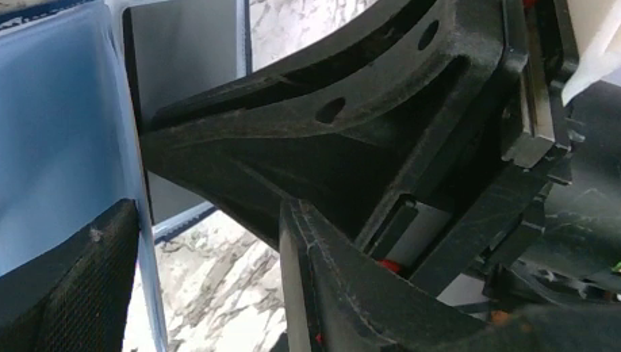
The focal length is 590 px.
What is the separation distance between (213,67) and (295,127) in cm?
7.6

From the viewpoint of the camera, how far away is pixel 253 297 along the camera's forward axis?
31.5 cm

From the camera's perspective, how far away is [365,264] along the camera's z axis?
0.101 m

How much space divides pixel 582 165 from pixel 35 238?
0.149 m

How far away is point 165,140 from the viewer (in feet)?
0.617

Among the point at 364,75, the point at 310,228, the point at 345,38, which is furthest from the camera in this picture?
the point at 345,38

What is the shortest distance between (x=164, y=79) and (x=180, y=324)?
0.393 feet

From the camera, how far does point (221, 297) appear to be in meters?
0.289

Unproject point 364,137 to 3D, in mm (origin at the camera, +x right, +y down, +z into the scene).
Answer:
(14, -10, 156)

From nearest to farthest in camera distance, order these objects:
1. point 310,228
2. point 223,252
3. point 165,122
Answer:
point 310,228 → point 165,122 → point 223,252

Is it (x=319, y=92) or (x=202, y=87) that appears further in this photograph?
(x=202, y=87)

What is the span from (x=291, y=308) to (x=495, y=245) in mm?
67

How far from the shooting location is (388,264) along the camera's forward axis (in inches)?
6.84

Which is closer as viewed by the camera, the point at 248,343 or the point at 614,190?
the point at 614,190

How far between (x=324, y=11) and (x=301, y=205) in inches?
7.33

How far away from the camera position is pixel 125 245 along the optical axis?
12.4 cm

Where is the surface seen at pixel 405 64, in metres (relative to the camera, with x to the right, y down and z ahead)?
(0.022, -0.026, 0.139)

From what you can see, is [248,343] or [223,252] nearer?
[223,252]

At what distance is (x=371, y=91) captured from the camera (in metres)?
0.146

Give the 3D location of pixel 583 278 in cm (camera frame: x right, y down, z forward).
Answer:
(7.4, 2.8, 17.3)

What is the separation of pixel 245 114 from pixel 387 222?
0.052 m

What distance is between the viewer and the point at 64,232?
173 mm

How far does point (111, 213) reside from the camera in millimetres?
125
